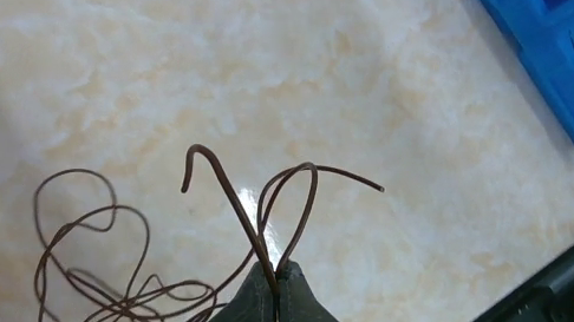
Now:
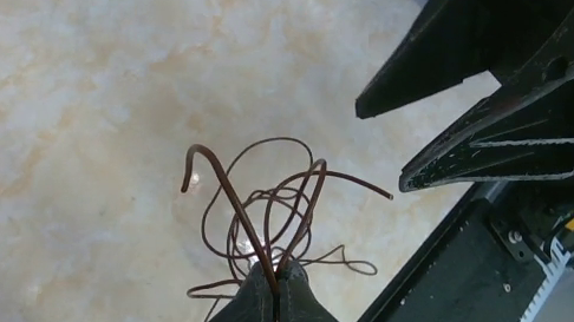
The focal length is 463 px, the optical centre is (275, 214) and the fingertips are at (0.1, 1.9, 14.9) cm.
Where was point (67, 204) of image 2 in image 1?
[164, 195]
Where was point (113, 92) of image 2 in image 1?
[227, 105]
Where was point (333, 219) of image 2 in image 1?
[398, 271]
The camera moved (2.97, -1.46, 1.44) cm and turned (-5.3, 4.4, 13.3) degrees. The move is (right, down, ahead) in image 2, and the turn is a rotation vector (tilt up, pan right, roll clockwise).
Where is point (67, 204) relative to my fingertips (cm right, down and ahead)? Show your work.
Match in image 1: (164, 195)
Lens distortion: small
Corrected for the turn = (164, 195) rotated by (5.3, -4.4, -13.3) degrees = (119, 182)
Disparity in x = 119 - 67 = 52 px
Pixels from centre = 119 - 275 = -156 px
Depth = (focal length * move right - pixels from centre * move ahead) / disparity = (463 * 2.97 - (-156) * 1.44) / 52 = (1375.11 - (-224.64)) / 52 = 1599.75 / 52 = 30.8 cm
Right of the camera = (x - centre x) * depth / focal length = (67 - 275) * 30.8 / 463 = -13.8 cm
Down from the camera = (y - centre y) * depth / focal length = (204 - 214) * 30.8 / 463 = -0.7 cm
Offset = (right, down, depth) - fingertips = (-13.8, -0.7, 30.8) - (0.1, 1.9, 14.9) = (-13.9, -2.6, 15.9) cm
If I closed now, would that point be between the fingertips? no
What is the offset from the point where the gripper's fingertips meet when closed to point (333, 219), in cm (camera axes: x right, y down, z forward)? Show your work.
Match in image 1: (398, 271)
Lens distortion: small
Corrected for the turn = (398, 271) rotated by (5.3, -4.4, -13.3) degrees = (365, 203)
Disparity in x = 365 - 333 = 32 px
Pixels from centre = 365 - 275 = 90 px
Depth = (focal length * move right - pixels from centre * move ahead) / disparity = (463 * 2.97 - 90 * 1.44) / 32 = (1375.11 - 129.6) / 32 = 1245.51 / 32 = 38.9 cm
Right of the camera = (x - centre x) * depth / focal length = (333 - 275) * 38.9 / 463 = 4.9 cm
Down from the camera = (y - centre y) * depth / focal length = (219 - 214) * 38.9 / 463 = 0.4 cm
Offset = (right, down, depth) - fingertips = (4.9, 0.4, 38.9) - (0.1, 1.9, 14.9) = (4.8, -1.5, 24.0) cm
If I closed now, would that point be between the fingertips? no
